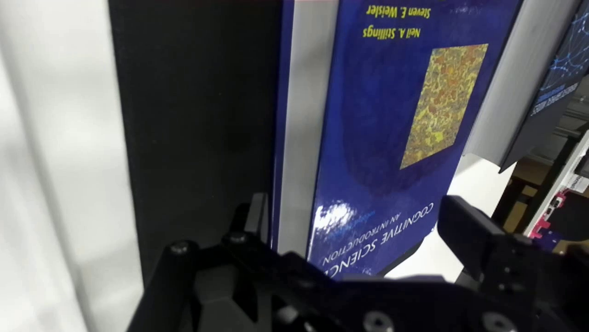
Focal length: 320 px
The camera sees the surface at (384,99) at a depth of 15.9 cm.
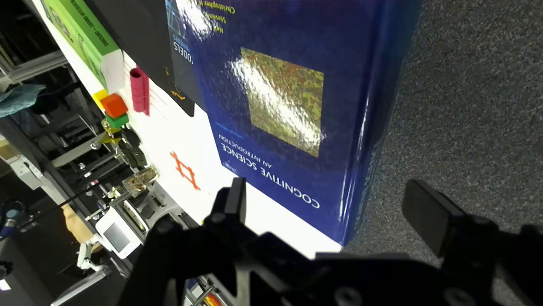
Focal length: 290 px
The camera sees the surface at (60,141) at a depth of 467.7 cm.
